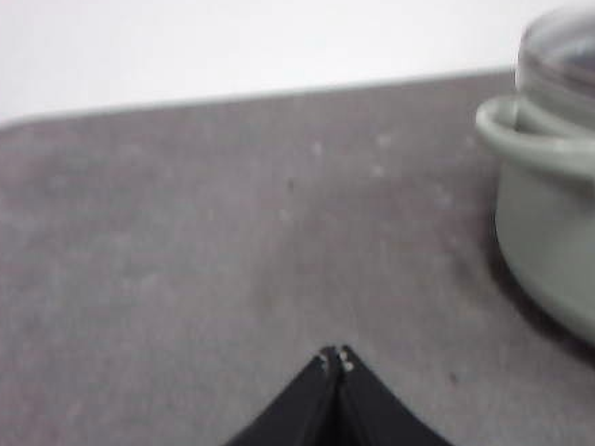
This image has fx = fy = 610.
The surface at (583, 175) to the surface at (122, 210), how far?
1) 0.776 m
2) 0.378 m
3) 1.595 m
2)
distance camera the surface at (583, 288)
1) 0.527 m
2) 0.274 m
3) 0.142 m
2)
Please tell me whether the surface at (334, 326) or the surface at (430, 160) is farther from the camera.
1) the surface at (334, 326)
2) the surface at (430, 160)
2)
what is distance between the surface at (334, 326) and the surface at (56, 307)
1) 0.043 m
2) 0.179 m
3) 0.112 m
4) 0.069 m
2)
